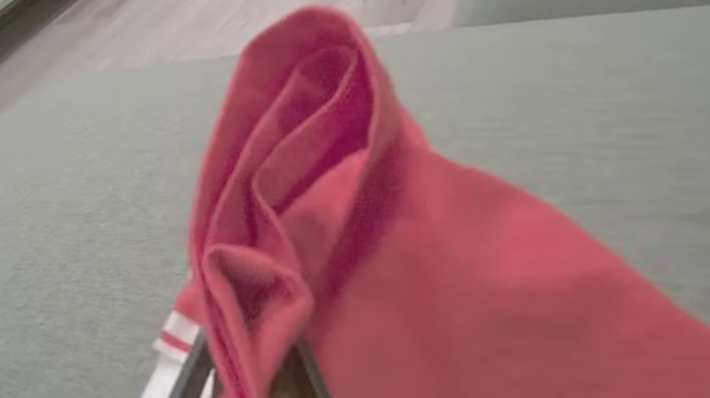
Comparing the surface at (592, 177) and the surface at (188, 88), the more distant object is the surface at (188, 88).
The depth at the surface at (451, 140) is 28.8 cm.
Of the pair the surface at (515, 86) and the surface at (73, 306), the one farther out is the surface at (515, 86).
From where the picture was taken, the surface at (610, 146) is about 25.7 cm away.
The depth at the surface at (639, 93) is 28.4 cm.
The direct distance between the surface at (73, 306) and the surface at (639, 93) works out to 27.6 cm.
